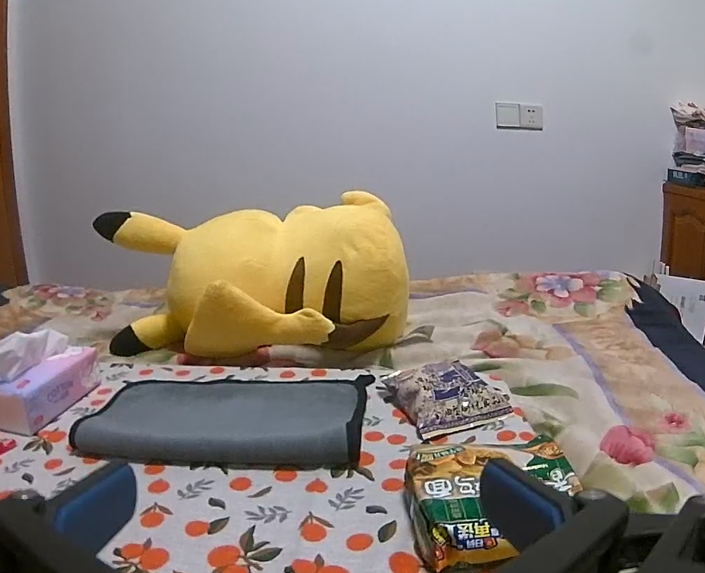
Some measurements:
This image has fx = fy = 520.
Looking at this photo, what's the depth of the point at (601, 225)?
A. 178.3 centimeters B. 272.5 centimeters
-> A
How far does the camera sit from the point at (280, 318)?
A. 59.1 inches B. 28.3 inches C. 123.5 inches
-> B
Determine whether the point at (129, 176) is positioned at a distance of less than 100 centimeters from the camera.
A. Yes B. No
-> B
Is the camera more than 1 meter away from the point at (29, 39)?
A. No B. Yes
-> B
